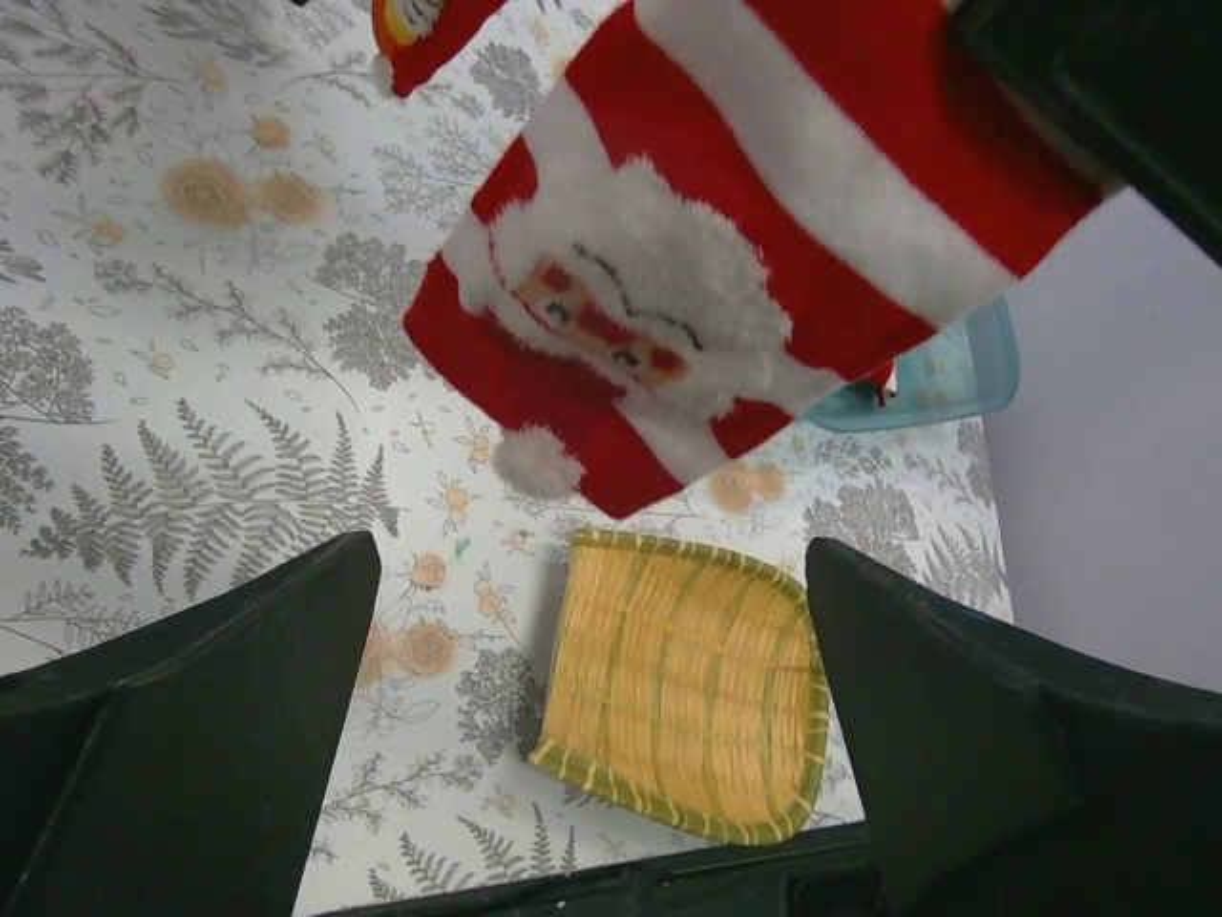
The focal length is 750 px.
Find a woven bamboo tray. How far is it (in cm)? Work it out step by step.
Location: (684, 717)
Endpoints: (665, 821), (718, 549)
Span in the image = √((718 - 665)² + (821 - 549)²) = 277 px
Physical span ≈ 15.8 cm
Depth = focal length × physical span / span in the image = 750 × 15.8 / 277 = 42.8 cm
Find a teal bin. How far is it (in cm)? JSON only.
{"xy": [961, 373], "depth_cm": 76.4}
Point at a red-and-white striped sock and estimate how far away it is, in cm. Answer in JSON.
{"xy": [757, 195], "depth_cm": 11.5}
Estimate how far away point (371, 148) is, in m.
0.435
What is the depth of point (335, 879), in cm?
33.4
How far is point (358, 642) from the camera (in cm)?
14.1
